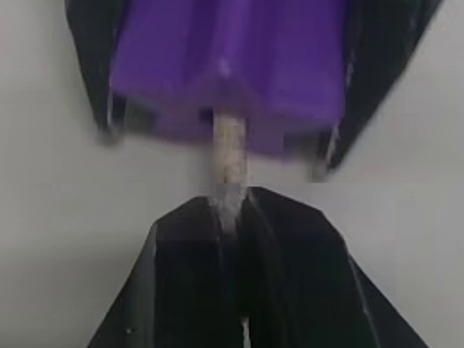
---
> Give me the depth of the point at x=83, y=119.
112 mm
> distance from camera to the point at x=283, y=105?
95 mm
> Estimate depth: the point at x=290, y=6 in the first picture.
98 mm
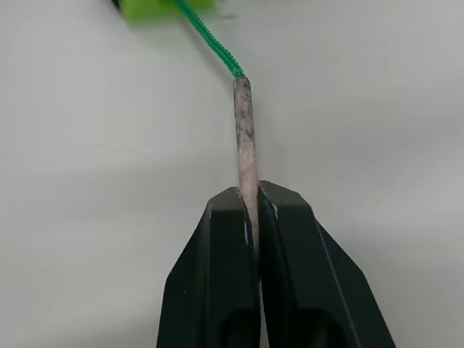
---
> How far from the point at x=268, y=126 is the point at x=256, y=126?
4 mm
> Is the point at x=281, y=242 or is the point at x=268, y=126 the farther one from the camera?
The point at x=268, y=126
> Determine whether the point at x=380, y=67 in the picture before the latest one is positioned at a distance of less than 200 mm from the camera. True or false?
True
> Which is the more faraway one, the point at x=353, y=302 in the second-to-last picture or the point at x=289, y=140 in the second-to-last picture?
The point at x=289, y=140 in the second-to-last picture
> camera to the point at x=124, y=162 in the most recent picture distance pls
105 mm
